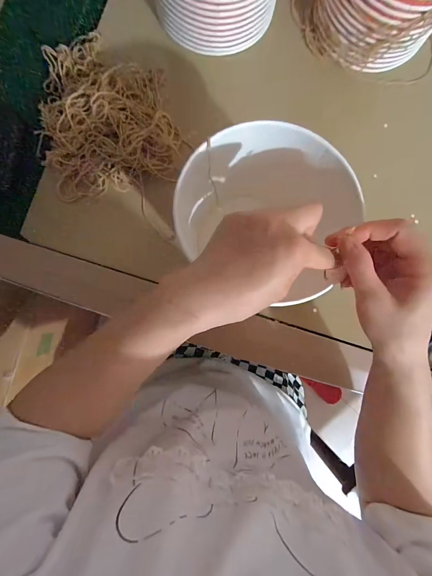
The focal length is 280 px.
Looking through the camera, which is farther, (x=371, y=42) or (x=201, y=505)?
(x=371, y=42)

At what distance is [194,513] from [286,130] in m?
0.317

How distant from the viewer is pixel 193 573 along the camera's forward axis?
0.559 feet

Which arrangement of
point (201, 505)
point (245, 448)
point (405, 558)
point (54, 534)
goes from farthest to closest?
point (245, 448)
point (405, 558)
point (201, 505)
point (54, 534)

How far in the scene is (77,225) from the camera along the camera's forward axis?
0.377 m

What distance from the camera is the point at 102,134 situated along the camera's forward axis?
341mm

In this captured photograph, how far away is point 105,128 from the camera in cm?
33.7

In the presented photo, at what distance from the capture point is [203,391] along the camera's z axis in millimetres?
388

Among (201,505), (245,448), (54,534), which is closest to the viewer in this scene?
(54,534)

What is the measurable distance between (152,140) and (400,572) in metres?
0.470

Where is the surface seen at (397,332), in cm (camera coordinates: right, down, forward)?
(14.0, 3.4, 21.9)

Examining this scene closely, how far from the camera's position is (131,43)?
0.379 m

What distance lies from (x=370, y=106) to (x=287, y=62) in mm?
136

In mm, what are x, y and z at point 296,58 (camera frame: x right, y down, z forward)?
(116, -333, 413)

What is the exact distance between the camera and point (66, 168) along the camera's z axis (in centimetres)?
35.9

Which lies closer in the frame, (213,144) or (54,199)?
(213,144)

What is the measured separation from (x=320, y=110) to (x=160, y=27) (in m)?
0.255

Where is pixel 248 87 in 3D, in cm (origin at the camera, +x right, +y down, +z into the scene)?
(5.0, -30.9, 43.8)

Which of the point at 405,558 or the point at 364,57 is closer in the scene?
the point at 405,558

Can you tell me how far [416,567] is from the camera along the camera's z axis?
22.8 cm

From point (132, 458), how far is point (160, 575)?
0.094 m

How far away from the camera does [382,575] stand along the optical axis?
0.218 meters

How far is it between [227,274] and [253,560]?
195 millimetres
